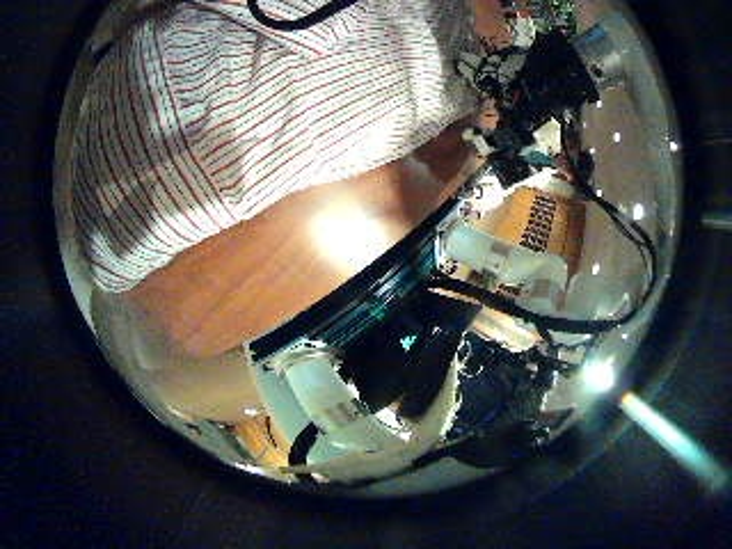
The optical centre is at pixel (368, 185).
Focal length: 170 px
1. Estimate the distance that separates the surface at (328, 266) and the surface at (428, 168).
They're about 16 centimetres apart.
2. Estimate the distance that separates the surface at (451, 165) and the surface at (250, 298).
They're about 30 centimetres apart.
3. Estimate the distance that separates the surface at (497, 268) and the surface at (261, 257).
They're about 43 centimetres apart.
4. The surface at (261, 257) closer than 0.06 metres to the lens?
nope
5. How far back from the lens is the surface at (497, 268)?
Approximately 30 centimetres.
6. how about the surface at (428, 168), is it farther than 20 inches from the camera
nope
